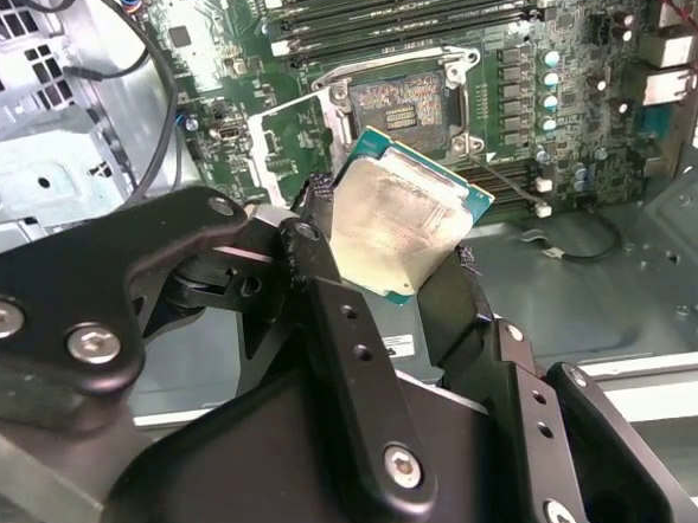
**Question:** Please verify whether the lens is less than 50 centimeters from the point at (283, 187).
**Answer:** yes

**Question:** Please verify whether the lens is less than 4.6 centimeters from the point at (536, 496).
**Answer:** no

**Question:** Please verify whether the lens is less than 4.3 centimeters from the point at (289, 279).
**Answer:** no

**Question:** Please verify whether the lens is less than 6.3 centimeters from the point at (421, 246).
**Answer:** no

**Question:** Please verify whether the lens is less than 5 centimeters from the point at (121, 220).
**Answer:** no

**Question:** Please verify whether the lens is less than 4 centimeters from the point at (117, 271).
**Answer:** no

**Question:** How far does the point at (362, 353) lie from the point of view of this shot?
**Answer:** The point at (362, 353) has a depth from the camera of 8.1 centimeters.

